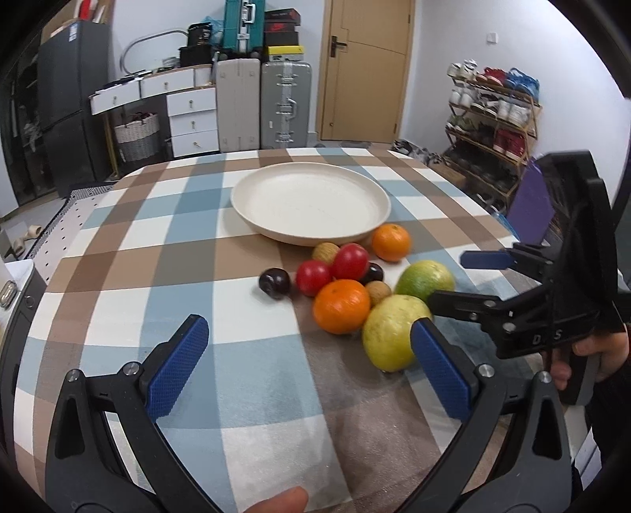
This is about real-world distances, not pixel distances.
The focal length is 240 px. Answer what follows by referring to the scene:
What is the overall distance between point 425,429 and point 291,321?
0.132 meters

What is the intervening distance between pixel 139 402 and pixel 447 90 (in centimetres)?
235.8

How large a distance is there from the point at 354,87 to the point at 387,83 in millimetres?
368

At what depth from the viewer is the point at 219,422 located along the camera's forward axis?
0.382 ft

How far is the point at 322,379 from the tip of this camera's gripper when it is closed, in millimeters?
58

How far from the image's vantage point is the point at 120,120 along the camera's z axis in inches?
51.68

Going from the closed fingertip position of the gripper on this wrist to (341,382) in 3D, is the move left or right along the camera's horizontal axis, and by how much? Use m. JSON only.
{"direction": "right", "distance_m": 0.022}

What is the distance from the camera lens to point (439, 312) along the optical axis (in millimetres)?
151

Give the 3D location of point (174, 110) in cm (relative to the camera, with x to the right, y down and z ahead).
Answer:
(-87.6, -89.6, 121.5)

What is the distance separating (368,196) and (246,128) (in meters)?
1.459

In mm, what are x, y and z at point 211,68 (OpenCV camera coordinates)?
(-637, -1172, 1169)

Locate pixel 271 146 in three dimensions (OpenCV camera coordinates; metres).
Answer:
(-0.268, -0.717, 1.593)

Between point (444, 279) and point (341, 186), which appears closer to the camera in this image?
point (444, 279)

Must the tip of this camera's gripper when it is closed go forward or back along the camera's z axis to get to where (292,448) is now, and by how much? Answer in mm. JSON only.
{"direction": "back", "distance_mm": 22}

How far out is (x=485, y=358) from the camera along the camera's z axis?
15.3 cm

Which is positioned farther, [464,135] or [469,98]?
[464,135]

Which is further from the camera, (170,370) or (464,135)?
(464,135)

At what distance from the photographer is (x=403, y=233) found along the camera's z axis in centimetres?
23.0

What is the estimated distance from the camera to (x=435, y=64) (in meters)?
1.503

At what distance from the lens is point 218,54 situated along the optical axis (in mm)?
1118

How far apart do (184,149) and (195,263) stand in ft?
5.193

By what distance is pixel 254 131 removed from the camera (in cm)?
150.9

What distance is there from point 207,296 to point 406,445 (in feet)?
0.635

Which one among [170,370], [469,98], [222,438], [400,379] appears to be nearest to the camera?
[170,370]

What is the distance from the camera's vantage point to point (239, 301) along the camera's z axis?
194mm

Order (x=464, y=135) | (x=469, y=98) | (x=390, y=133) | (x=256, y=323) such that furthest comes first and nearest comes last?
(x=390, y=133), (x=464, y=135), (x=469, y=98), (x=256, y=323)

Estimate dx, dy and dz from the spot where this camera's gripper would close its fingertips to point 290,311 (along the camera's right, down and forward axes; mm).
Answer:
(-14, 16, 60)
